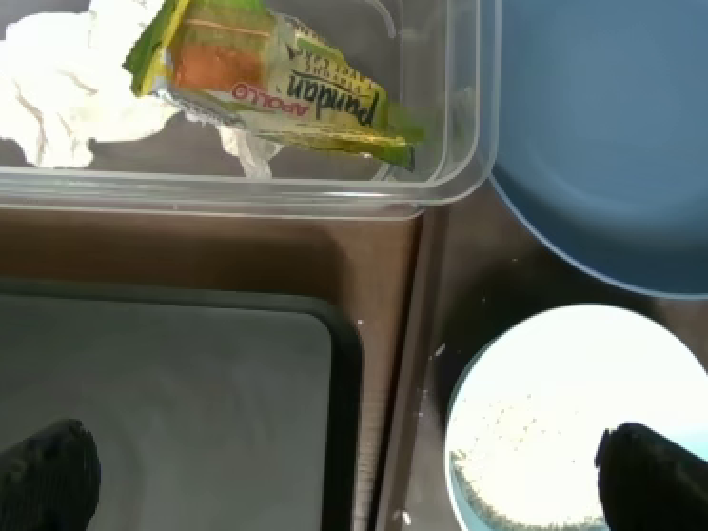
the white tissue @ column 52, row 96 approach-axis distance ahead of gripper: 18.0 cm.
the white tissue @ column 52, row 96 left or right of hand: Left.
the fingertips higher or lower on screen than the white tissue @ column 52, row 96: Lower.
